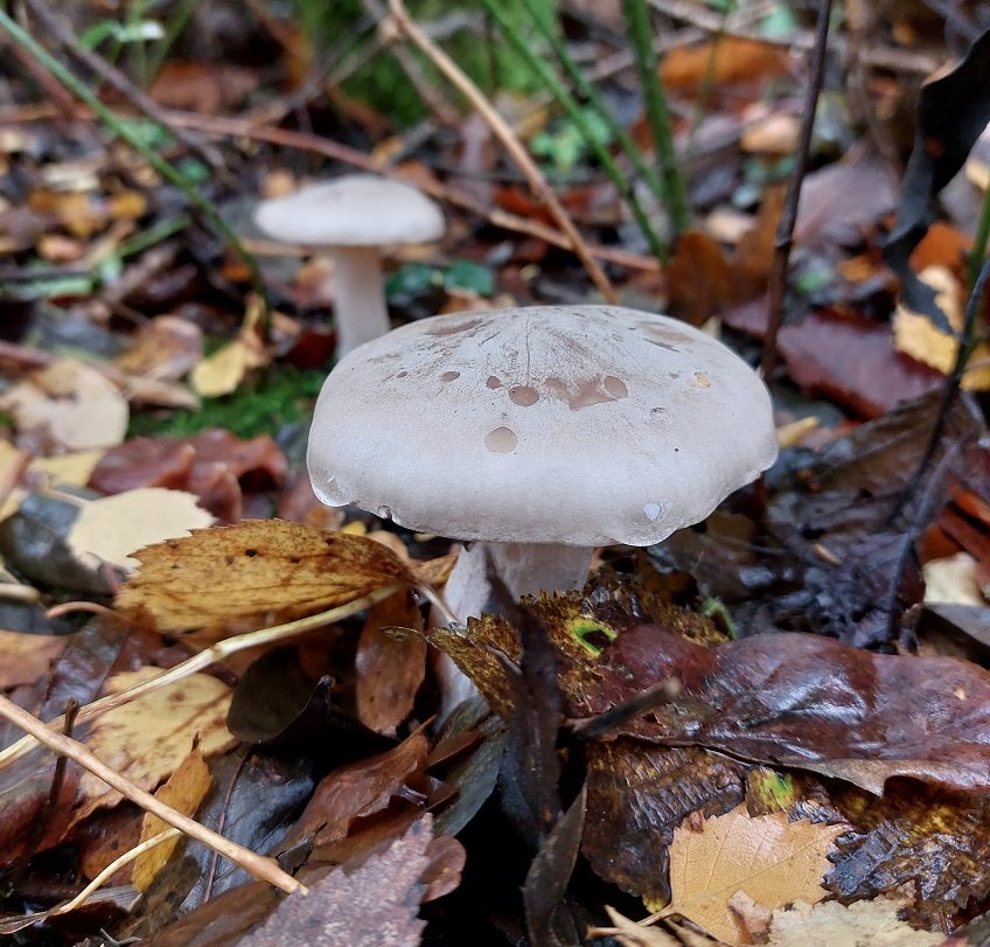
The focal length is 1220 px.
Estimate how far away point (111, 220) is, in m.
0.462
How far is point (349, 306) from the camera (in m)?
0.358
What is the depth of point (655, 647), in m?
0.198
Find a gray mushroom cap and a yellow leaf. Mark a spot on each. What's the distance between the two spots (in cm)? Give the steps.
Gray mushroom cap: pixel (543, 425), depth ~ 19.1 cm
Yellow leaf: pixel (257, 573), depth ~ 21.8 cm
Offset in the image plane ~ 5.6 cm
Depth offset = 21.8 - 19.1 = 2.7 cm
Total distance = sqrt(offset in the image plane**2 + depth offset**2) = sqrt(5.6**2 + 2.7**2) = 6.2 cm
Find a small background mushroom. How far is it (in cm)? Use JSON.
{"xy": [355, 239], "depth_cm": 33.2}
